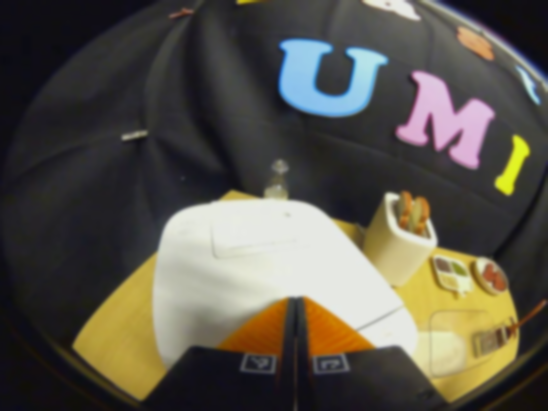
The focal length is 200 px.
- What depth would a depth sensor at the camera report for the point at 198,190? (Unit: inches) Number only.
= 29.0
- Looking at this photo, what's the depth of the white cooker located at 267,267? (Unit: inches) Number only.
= 7.3
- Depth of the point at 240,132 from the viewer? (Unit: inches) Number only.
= 22.8
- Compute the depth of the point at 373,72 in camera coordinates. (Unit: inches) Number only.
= 15.6
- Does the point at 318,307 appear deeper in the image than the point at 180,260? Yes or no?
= no
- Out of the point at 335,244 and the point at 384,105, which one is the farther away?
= point at 384,105
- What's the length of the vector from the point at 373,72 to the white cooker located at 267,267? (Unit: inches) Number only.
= 24.3
